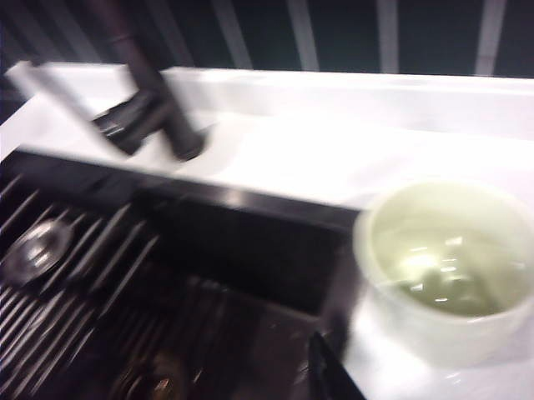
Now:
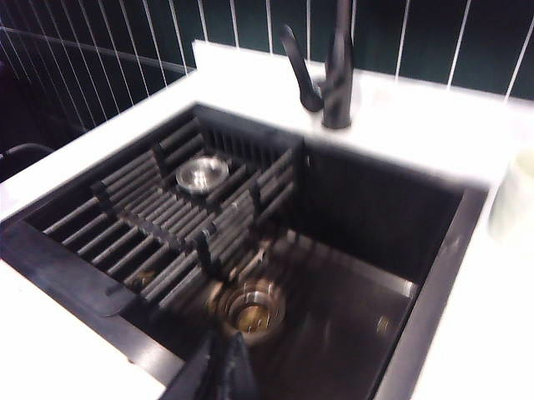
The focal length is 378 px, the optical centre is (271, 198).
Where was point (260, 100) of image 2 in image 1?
hidden
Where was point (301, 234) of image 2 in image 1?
[206, 279]
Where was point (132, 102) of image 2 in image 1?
hidden
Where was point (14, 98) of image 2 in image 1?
out of view
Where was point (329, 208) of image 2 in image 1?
[213, 255]
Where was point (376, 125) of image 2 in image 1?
[240, 137]
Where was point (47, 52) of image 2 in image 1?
out of view
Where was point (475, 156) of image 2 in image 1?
[364, 166]
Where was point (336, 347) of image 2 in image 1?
out of view
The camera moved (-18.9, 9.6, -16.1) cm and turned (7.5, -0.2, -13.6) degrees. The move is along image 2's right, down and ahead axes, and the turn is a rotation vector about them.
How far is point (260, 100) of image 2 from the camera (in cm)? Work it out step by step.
Match in image 1: hidden, so can't triangulate
Depth by eye ≈ 69.3 cm
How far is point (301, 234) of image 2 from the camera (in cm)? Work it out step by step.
Match in image 1: (206, 279)
Lens distortion: small
Without the rotation = (206, 279) rotated by (-7.5, 0.2, 13.6) degrees = (181, 314)
Shift in x = 181 - 301 = -120 px
Pixels from centre = 181 - 271 = -90 px
Depth = (focal length * move right - pixels from centre * move ahead) / shift = (378 * (-18.9) - (-90) * (-16.1)) / (-120) = (-7144.2 - 1449) / (-120) = -8593.2 / (-120) = 71.6 cm
